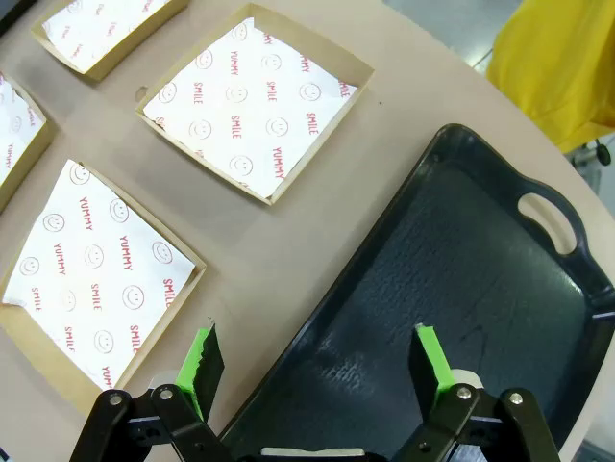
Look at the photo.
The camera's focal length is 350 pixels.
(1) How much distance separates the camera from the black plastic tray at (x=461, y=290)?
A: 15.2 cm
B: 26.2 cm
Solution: B: 26.2 cm
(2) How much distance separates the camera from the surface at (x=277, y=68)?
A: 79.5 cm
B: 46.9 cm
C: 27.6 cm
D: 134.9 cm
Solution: C: 27.6 cm
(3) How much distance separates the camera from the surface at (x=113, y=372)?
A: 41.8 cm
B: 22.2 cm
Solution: B: 22.2 cm
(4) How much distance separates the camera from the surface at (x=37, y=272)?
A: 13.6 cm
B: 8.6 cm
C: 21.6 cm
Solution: C: 21.6 cm
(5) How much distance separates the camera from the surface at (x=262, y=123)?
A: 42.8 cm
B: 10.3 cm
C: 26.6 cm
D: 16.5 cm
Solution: C: 26.6 cm
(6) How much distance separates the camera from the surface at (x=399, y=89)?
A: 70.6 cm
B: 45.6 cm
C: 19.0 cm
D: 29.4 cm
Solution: D: 29.4 cm
